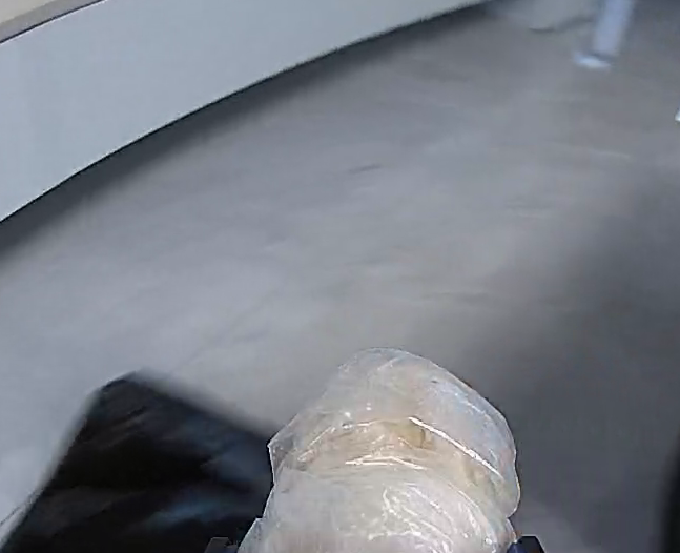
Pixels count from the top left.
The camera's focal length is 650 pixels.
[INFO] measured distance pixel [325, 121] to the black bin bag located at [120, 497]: 79 cm.
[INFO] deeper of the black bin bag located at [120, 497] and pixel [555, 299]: Pixel [555, 299].
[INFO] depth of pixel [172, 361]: 69 cm.
